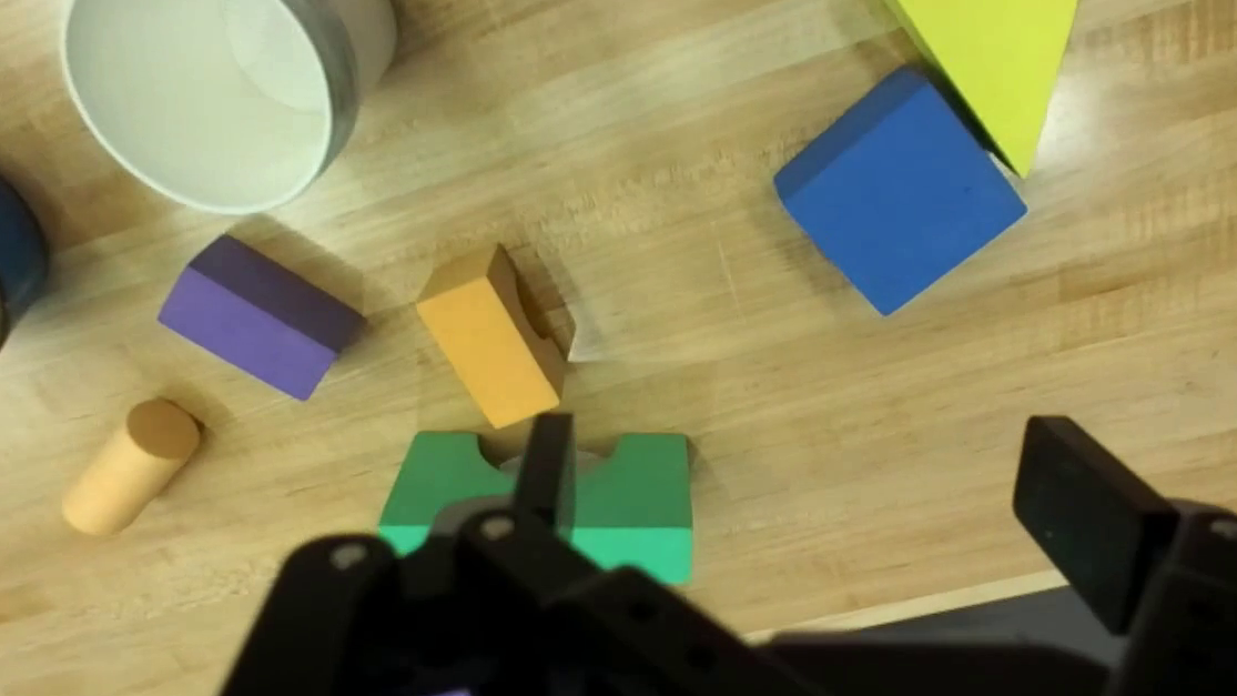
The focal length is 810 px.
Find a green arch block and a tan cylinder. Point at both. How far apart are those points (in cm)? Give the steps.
Green arch block: at (630, 500), depth ≈ 40.8 cm
Tan cylinder: at (131, 467), depth ≈ 42.5 cm
Offset across the image ≈ 26.1 cm
Depth offset = 42.5 − 40.8 = 1.7 cm
Total distance = √(offset across the image² + depth offset²) = √(26.1² + 1.7²) = 26.2 cm
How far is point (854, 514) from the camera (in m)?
0.49
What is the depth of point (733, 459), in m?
0.47
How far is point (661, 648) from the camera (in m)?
0.08
